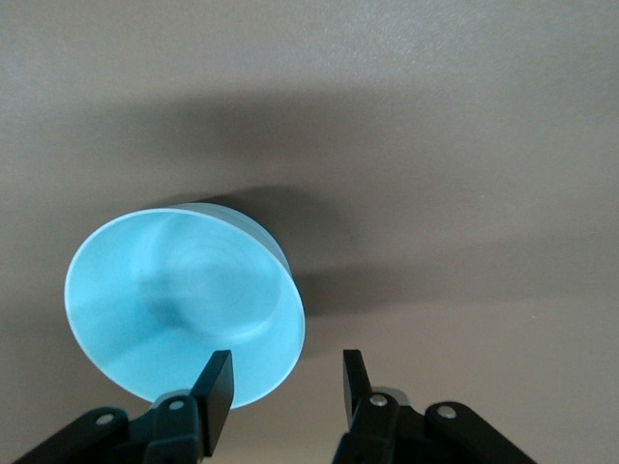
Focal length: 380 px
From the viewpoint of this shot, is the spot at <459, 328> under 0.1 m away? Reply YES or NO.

NO

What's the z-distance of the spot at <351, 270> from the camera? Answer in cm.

approximately 22.9 cm

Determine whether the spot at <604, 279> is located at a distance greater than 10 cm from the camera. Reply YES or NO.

YES

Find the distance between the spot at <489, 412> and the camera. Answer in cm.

approximately 26.7 cm

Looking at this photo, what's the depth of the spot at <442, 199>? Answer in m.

approximately 0.210 m

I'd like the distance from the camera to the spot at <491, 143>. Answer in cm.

approximately 19.7 cm

